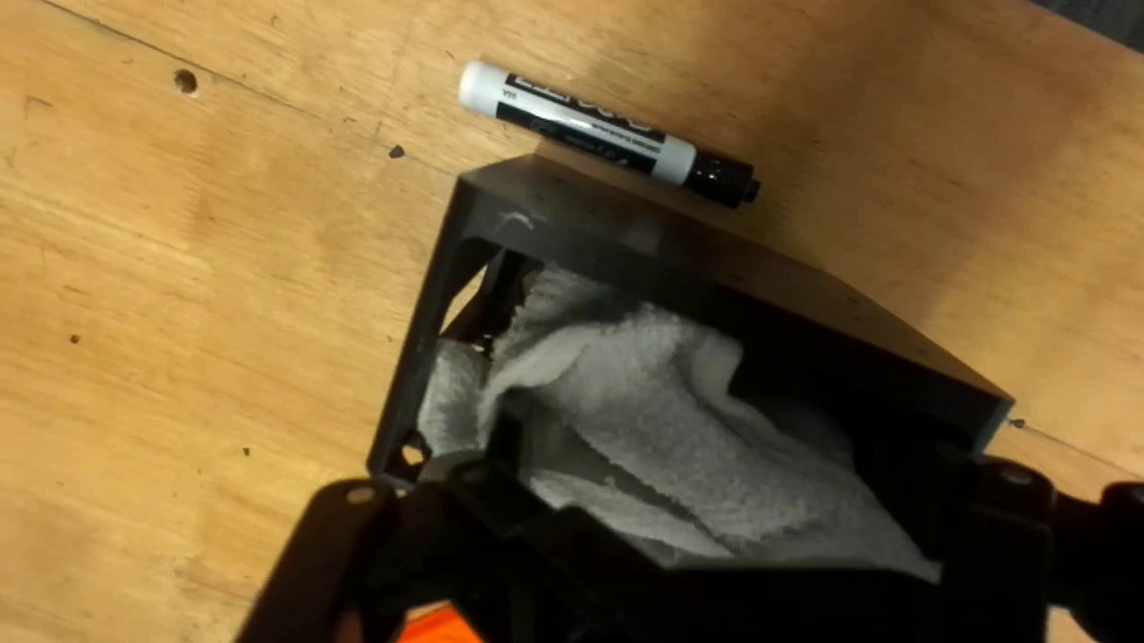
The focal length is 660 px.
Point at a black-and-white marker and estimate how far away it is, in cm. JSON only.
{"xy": [498, 95], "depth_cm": 24.4}
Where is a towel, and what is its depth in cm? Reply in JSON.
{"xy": [728, 489], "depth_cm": 14.7}
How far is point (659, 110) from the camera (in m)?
0.259
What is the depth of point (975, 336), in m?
0.277
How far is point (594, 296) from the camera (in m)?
0.167
